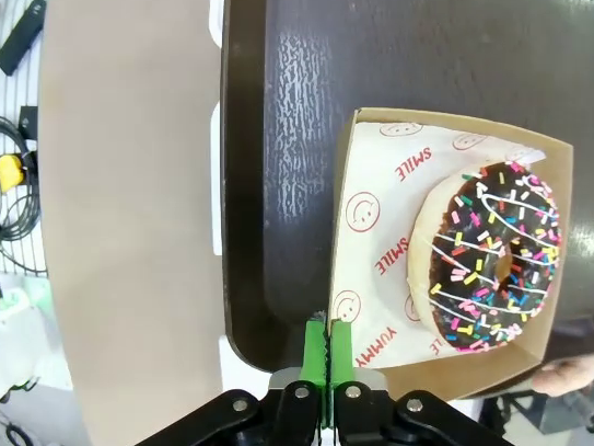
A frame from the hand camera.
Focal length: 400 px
Quick check: how far is the surface at (177, 313) from the surface at (414, 152)?

The distance is about 386 mm.

How far apart, point to point, are the surface at (495, 363) and the surface at (135, 150)?

Roughly 416 mm.

Quick check: how far is the surface at (78, 202) from the surface at (477, 322)?

461 mm

